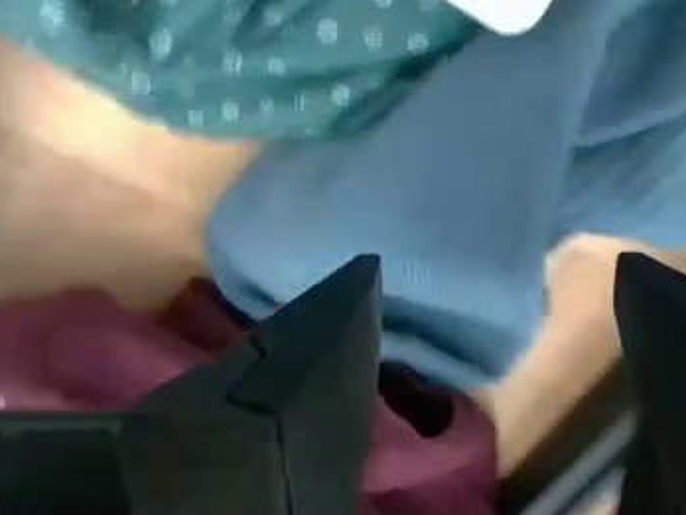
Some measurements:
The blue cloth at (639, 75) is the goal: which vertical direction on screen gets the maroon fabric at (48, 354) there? up
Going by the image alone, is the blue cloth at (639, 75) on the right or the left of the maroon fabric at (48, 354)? right
